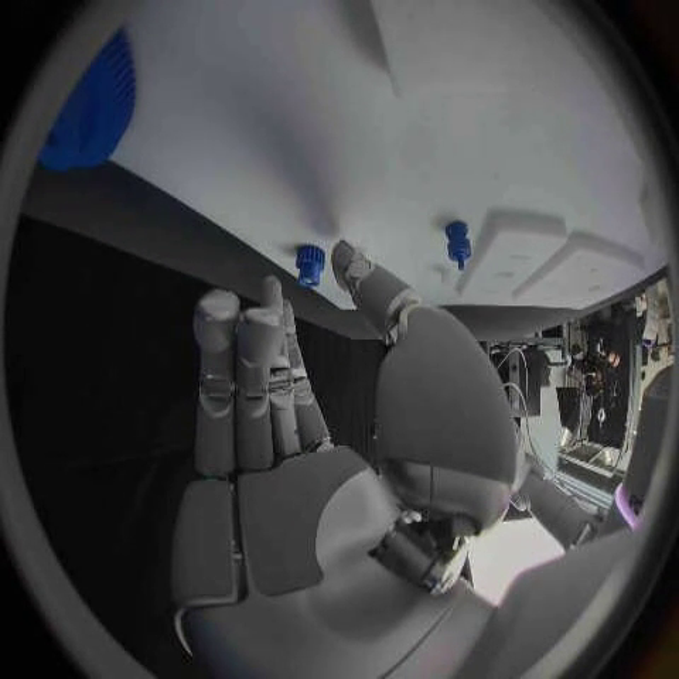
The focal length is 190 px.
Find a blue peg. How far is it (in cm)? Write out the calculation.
Pixel: (311, 263)
Endpoints: (296, 265), (324, 265)
Apparent size = 324 − 296 = 28 px
Actual size ≈ 2.1 cm
Depth = focal length × actual size / apparent size = 190 × 2.1 / 28 = 14.2 cm
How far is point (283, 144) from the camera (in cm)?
6.1
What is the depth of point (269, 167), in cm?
7.1
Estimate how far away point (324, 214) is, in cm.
10.3
